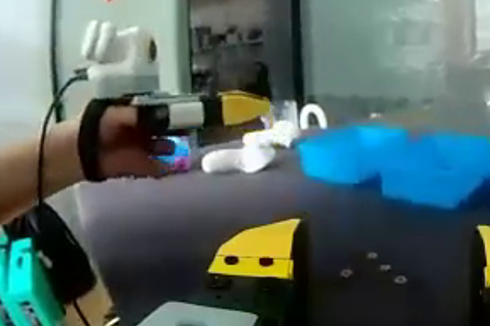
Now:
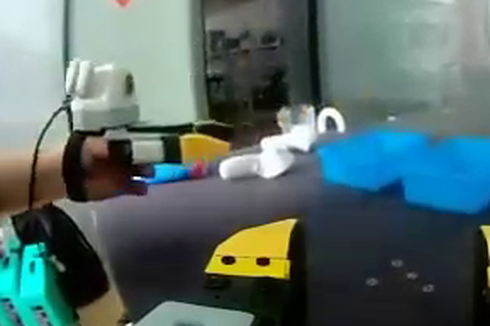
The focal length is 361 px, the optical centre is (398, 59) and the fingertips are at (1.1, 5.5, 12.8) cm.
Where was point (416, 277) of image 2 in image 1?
[389, 269]
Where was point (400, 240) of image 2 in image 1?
[384, 236]
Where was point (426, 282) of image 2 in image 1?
[398, 274]
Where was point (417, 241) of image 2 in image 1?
[401, 238]
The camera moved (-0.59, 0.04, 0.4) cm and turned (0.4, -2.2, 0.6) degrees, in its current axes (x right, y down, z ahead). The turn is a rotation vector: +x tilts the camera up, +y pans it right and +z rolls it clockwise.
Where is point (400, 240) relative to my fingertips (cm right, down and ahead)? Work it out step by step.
In image 1: (384, 236)
Lens distortion: too large to triangulate
Depth ≈ 34.6 cm
Right of the camera ≈ 0.3 cm
Down from the camera ≈ 19.0 cm
From the fingertips = (right, down, depth) − fingertips = (0.3, 19.0, 34.6) − (1.1, 5.5, 12.8) = (-0.8, 13.5, 21.8) cm
Between the fingers? no
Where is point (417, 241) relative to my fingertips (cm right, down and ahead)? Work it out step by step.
In image 1: (401, 238)
Lens distortion: too large to triangulate
Depth ≈ 34.1 cm
Right of the camera ≈ 2.1 cm
Down from the camera ≈ 19.0 cm
From the fingertips = (right, down, depth) − fingertips = (2.1, 19.0, 34.1) − (1.1, 5.5, 12.8) = (1.0, 13.5, 21.3) cm
Between the fingers? no
